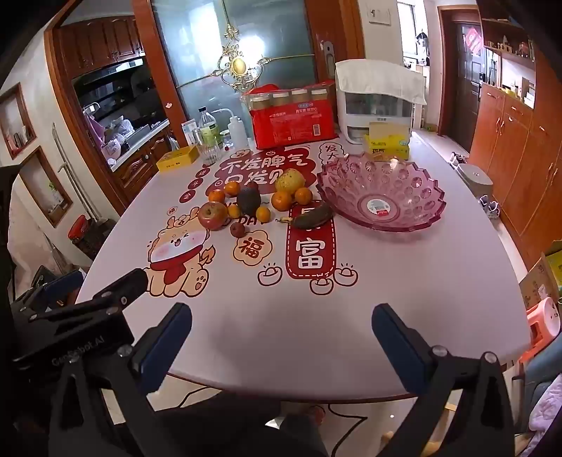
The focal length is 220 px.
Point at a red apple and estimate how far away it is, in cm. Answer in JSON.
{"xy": [213, 213], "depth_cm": 45.0}
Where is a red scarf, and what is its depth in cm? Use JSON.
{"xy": [174, 267], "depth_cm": 42.7}
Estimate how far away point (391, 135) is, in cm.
53.8
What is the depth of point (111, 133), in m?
1.220
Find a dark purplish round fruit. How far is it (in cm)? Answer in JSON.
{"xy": [248, 200], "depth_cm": 46.0}
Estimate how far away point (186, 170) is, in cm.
74.6
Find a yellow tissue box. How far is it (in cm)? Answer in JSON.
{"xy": [184, 156], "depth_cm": 75.8}
